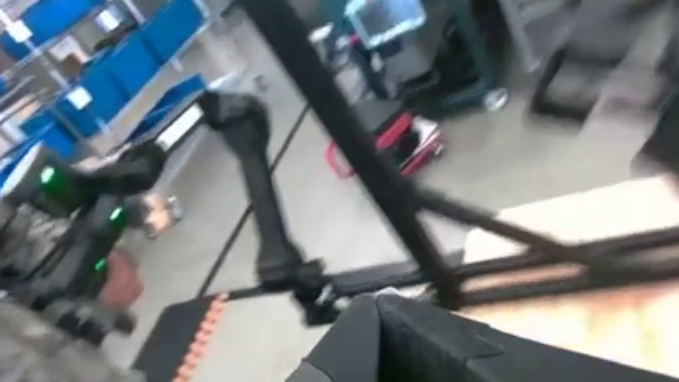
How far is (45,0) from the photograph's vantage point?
321.0 cm

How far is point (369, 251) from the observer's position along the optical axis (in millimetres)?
2289

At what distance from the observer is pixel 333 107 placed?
58.8cm

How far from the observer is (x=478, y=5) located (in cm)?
266.3

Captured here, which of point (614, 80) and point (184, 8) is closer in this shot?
point (614, 80)

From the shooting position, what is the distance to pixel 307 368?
7.1 centimetres

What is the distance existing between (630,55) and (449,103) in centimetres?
255.2

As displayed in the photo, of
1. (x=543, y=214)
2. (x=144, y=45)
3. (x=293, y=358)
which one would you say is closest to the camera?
(x=543, y=214)

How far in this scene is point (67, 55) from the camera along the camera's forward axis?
11.728ft

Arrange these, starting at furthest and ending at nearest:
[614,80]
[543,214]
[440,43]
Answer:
1. [440,43]
2. [543,214]
3. [614,80]

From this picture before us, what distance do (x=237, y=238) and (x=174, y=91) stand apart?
1.778 m

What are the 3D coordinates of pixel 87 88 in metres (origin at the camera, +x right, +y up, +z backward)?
(-1.713, 0.690, -3.481)

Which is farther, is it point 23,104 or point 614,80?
point 23,104

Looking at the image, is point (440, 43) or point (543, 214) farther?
point (440, 43)

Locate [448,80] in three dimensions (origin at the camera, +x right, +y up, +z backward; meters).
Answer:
(0.558, 0.567, -2.734)

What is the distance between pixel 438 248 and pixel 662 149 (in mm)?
478

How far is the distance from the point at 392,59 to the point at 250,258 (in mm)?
1285

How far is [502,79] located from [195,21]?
2.661 meters

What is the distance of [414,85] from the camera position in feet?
9.162

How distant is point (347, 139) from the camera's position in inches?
23.93

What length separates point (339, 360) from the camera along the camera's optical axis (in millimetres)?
73

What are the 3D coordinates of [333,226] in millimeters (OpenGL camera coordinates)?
(-36, -180, -2604)

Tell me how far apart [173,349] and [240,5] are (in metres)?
2.294
